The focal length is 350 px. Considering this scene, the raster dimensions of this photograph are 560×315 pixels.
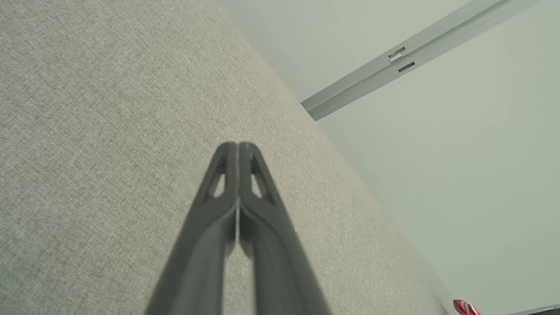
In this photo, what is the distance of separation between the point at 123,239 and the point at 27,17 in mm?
138

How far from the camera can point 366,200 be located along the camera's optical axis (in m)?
0.515

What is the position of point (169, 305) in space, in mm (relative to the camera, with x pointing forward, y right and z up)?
(57, -18, -25)

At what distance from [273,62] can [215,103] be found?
513 mm

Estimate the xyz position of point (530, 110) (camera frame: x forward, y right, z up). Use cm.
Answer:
(81.3, 54.0, 10.4)

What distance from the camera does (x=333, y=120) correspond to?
0.875m

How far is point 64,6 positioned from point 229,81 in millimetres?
159

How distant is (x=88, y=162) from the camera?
17.2cm

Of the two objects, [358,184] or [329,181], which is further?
[358,184]

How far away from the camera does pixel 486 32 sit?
714 millimetres

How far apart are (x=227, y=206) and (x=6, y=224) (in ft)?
0.390

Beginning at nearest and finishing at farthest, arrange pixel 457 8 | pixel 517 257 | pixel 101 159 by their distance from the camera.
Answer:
pixel 101 159 < pixel 457 8 < pixel 517 257

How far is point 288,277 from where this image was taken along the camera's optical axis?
6.6 centimetres

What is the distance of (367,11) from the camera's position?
696 millimetres

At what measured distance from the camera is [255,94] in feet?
1.186

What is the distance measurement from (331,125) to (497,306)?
91.9 centimetres

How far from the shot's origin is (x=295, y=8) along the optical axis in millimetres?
698

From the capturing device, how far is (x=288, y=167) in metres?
0.347

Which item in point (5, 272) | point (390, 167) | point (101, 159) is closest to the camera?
point (5, 272)

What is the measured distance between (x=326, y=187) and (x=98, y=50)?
0.916 ft

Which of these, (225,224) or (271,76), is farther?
(271,76)

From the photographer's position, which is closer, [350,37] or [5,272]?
[5,272]

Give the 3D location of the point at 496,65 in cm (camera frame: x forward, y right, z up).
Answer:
(75.5, 44.0, 19.0)
